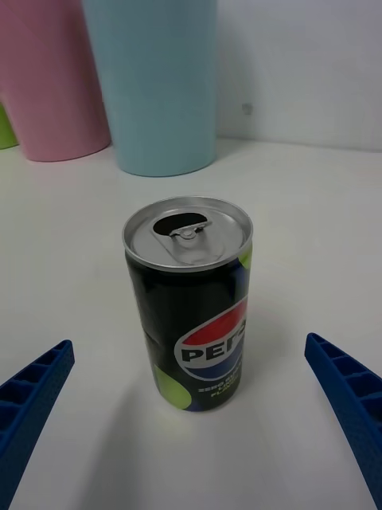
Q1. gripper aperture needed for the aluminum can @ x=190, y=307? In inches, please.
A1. 1.9 in or so.

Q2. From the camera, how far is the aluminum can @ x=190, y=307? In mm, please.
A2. Around 117 mm.

